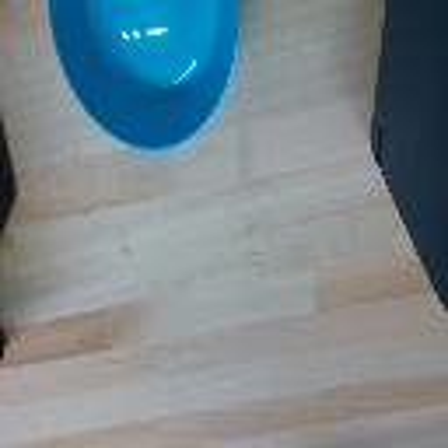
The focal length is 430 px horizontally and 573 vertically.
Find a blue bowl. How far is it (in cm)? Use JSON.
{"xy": [152, 75], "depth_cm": 32.9}
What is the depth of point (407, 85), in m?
0.28
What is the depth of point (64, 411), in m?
0.42
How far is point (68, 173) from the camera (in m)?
0.35
